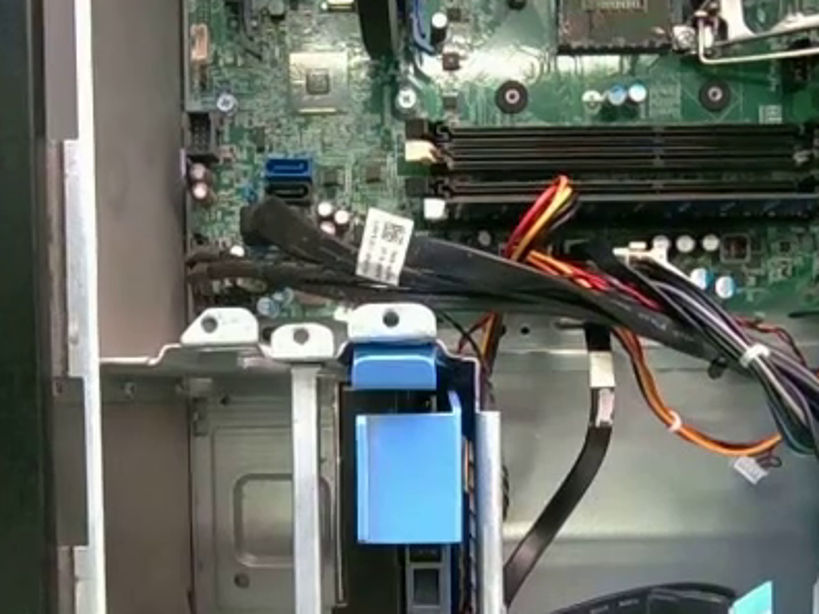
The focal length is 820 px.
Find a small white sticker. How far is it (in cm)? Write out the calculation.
Position in the image: (387, 232)
Edge pixels: (374, 281), (391, 214)
Span in pixels = sqrt((391 - 374)^2 + (281 - 214)^2) = 69 px
True span: about 2.0 cm
Depth = focal length * true span / span in pixels = 820 * 2.0 / 69 = 23.8 cm
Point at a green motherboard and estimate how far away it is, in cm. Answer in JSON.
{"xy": [286, 81], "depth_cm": 30.1}
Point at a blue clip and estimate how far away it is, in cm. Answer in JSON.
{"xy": [749, 612], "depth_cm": 17.6}
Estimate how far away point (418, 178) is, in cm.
28.9
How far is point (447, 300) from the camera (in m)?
0.239
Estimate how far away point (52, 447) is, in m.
0.151
